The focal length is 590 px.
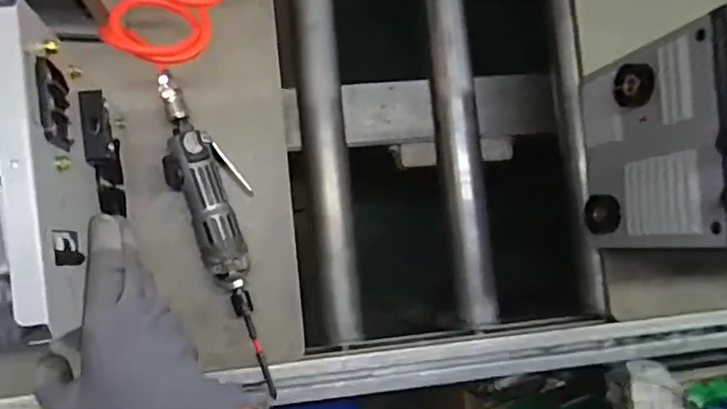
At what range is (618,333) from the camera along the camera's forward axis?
665 mm

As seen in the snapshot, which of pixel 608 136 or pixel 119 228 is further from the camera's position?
pixel 608 136

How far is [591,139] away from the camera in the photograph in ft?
2.053

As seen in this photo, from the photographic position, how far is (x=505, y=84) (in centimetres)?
98.3

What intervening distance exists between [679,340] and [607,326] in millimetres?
77

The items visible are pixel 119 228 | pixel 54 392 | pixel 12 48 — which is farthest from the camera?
pixel 119 228

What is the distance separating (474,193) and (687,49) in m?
0.235

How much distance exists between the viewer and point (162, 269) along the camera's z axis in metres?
0.556

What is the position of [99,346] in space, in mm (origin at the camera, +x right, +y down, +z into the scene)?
(-156, 84, 337)

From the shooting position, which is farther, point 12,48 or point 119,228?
point 119,228

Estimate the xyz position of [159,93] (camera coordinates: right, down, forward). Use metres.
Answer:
(-0.193, -0.105, 0.543)

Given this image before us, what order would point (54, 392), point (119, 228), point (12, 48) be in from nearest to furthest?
point (12, 48) → point (54, 392) → point (119, 228)

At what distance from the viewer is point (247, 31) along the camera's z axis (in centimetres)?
57.9

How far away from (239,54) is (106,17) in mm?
135

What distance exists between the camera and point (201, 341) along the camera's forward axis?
0.559 metres

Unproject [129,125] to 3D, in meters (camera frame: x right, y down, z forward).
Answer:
(-0.222, -0.075, 0.541)

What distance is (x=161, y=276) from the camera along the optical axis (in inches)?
21.88

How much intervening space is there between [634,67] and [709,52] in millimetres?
77

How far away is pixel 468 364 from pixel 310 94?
33.0cm

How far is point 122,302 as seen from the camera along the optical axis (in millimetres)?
353

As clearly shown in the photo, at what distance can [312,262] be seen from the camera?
61.1 cm

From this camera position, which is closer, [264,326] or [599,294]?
[264,326]

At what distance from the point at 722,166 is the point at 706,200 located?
0.030 m
